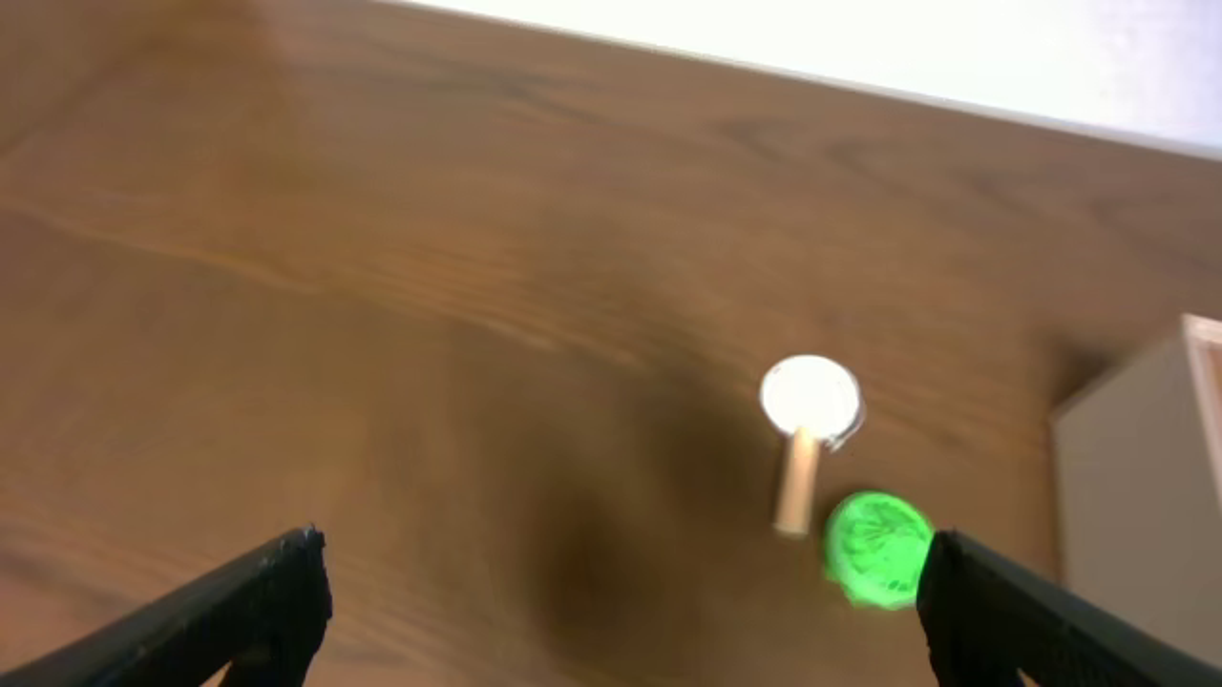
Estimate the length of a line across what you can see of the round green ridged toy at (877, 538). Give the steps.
Actual size ≈ 5.6 cm
Opposite edges: (859, 604), (890, 494)
Apparent size = √((890 - 859)² + (604 - 494)²) = 114 px
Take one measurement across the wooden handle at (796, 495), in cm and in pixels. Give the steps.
Actual size ≈ 5.7 cm
Opposite edges: (789, 536), (808, 430)
Apparent size = √((808 - 789)² + (536 - 430)²) = 108 px
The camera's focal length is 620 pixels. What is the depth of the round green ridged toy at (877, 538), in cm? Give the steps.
Distance from the camera = focal length · actual size / apparent size = 620 · 5.6 / 114 = 30.5 cm
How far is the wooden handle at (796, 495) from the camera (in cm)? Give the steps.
Distance from the camera = focal length · actual size / apparent size = 620 · 5.7 / 108 = 32.7 cm
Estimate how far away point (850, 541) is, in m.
0.297
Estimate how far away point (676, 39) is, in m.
0.572
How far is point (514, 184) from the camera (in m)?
0.468
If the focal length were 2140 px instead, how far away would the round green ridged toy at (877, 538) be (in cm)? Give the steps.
Distance from the camera = focal length · actual size / apparent size = 2140 · 5.6 / 114 = 105.1 cm
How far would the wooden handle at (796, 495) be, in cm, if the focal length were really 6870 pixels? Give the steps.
Distance from the camera = focal length · actual size / apparent size = 6870 · 5.7 / 108 = 362.6 cm
